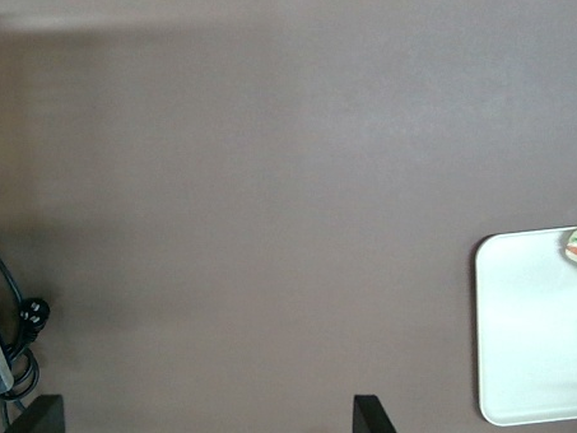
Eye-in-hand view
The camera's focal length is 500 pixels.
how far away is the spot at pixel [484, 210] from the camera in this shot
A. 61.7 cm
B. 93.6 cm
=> A.
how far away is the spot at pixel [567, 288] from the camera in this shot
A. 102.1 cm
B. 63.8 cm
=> B.
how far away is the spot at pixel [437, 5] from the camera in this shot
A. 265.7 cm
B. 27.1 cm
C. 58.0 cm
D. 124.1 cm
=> C.
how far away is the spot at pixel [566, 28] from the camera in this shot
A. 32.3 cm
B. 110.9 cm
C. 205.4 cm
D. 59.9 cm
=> D.
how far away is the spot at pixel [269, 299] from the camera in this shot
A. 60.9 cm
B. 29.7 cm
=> A.
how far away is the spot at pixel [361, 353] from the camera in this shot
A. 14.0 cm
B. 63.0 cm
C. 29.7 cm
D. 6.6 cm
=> B.
